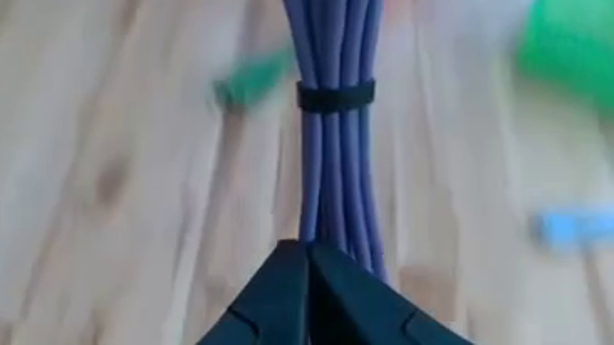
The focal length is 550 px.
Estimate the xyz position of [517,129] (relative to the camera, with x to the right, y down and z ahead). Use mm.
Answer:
(170, -35, 457)

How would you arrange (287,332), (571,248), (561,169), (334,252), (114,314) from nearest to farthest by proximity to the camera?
(287,332) < (334,252) < (114,314) < (571,248) < (561,169)

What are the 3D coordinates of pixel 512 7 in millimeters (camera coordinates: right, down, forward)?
(198, -161, 543)

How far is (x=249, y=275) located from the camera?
345 mm

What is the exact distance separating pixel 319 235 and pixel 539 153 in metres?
0.382

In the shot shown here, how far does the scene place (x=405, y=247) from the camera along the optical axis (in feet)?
1.242

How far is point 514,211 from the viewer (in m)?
0.413

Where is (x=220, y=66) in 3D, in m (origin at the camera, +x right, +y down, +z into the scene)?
(-0.070, -0.086, 0.431)

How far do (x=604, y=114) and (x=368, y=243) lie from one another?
44.9 centimetres

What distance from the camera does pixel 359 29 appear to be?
106 millimetres

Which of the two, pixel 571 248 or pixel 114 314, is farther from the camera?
pixel 571 248

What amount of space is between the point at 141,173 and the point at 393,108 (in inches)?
8.07

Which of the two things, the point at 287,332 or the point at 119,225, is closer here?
the point at 287,332

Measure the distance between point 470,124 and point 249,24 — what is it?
0.663 ft

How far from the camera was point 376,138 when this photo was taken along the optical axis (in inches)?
16.72

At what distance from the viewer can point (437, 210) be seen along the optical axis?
1.311ft

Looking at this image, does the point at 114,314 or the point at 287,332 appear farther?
the point at 114,314

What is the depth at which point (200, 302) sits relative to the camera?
1.080 feet

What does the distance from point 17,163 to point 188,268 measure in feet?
0.455

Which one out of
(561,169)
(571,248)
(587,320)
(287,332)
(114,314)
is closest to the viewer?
(287,332)

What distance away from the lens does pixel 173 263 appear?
0.338m

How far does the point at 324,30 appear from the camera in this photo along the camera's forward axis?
104 mm

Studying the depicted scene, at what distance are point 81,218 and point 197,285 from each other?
0.088m
